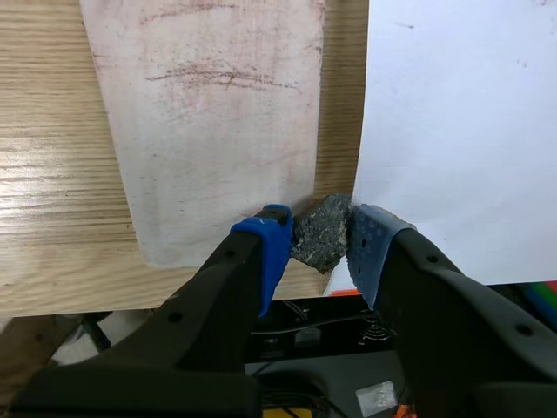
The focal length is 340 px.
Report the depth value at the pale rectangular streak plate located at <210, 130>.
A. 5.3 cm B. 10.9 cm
B
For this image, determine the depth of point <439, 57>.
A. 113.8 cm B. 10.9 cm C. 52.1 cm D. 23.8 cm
B
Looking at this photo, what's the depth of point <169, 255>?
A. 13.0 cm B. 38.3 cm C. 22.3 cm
A
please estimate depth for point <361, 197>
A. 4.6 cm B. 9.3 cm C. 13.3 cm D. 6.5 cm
C
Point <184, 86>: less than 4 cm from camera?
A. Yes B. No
B
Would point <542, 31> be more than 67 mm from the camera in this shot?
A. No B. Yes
B
